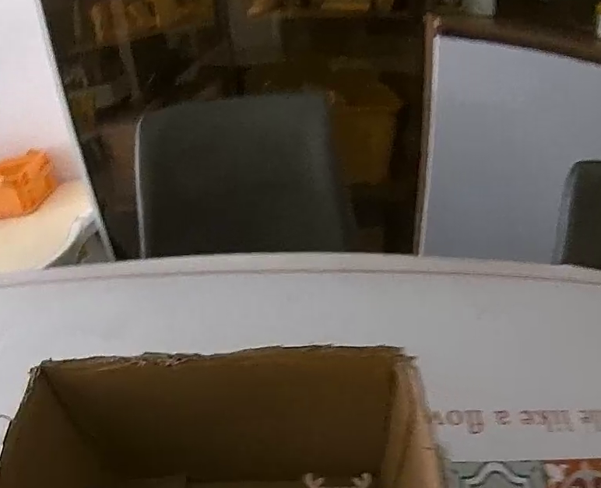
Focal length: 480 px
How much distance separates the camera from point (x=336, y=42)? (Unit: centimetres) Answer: 104
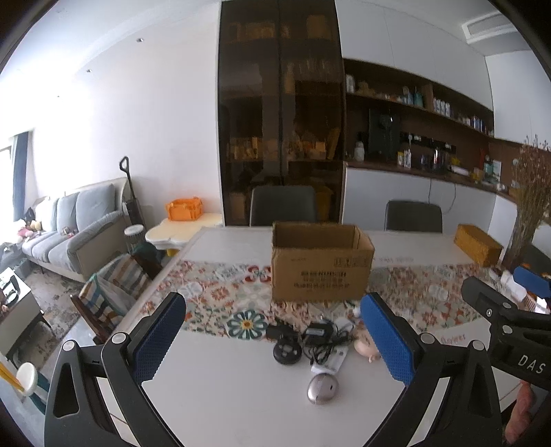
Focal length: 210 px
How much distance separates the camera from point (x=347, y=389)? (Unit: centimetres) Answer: 28
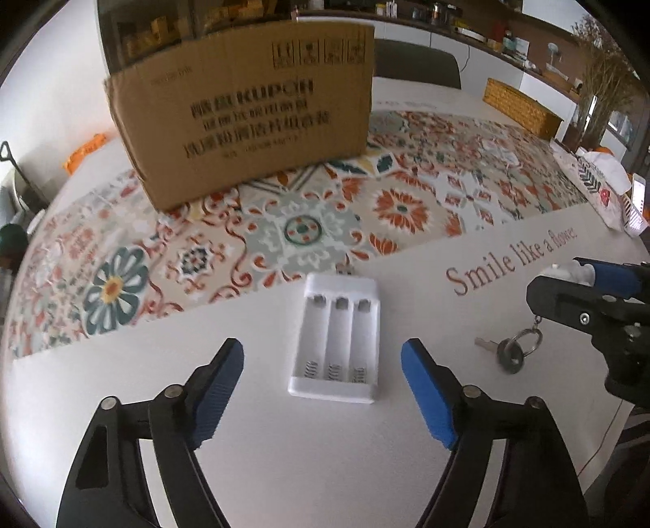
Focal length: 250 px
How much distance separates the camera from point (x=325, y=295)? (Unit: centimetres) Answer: 15
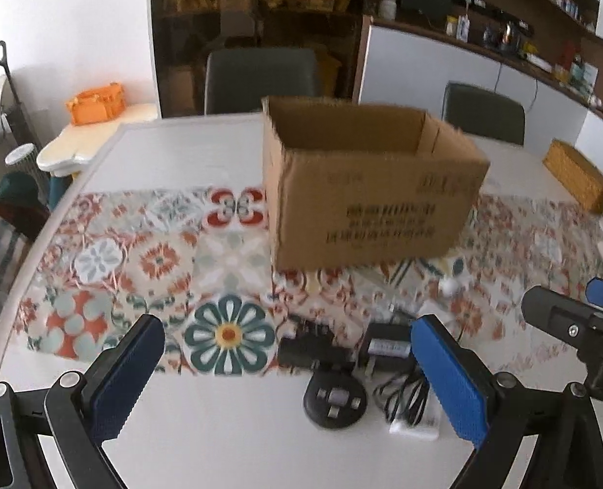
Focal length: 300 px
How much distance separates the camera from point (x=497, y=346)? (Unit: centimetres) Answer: 29
